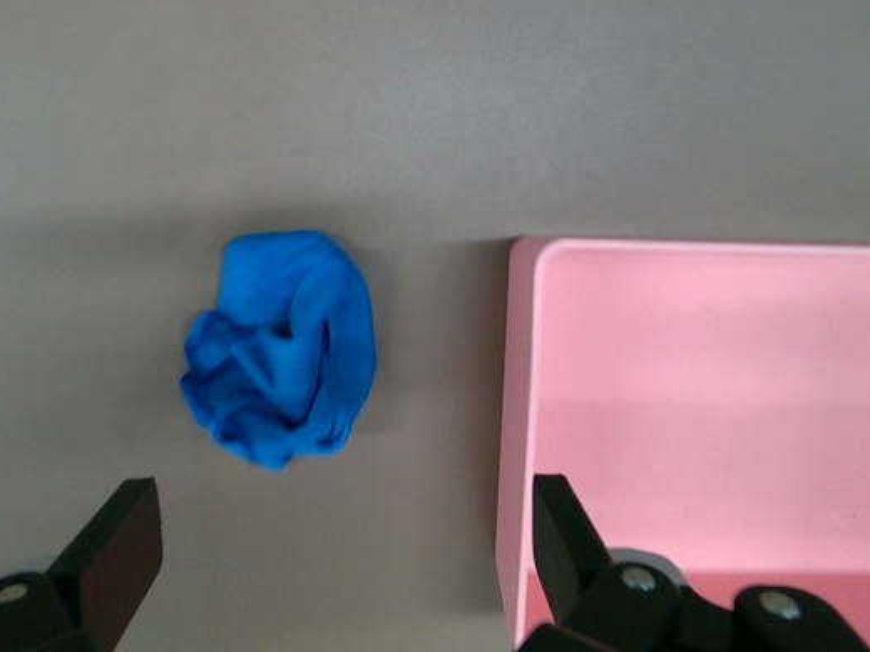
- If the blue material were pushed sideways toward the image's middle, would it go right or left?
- Right.
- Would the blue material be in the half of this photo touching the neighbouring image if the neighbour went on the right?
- No.
